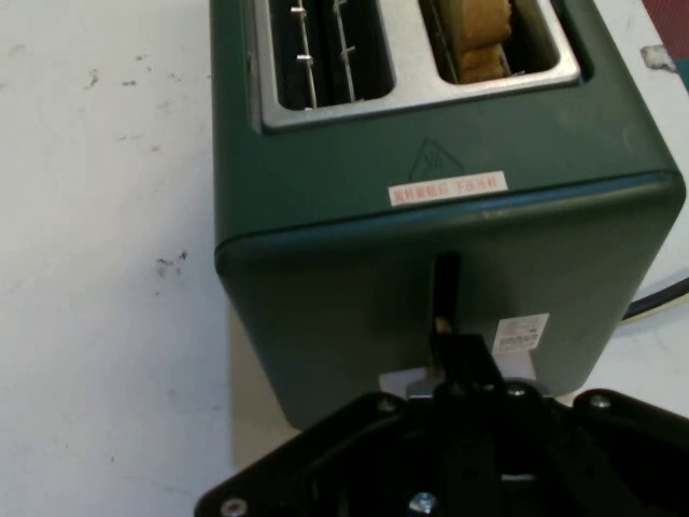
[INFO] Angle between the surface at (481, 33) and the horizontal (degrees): 74 deg
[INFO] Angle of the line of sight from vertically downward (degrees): 32 deg
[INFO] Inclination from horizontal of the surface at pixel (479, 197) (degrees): 10 deg
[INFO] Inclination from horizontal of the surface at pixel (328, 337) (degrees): 88 deg
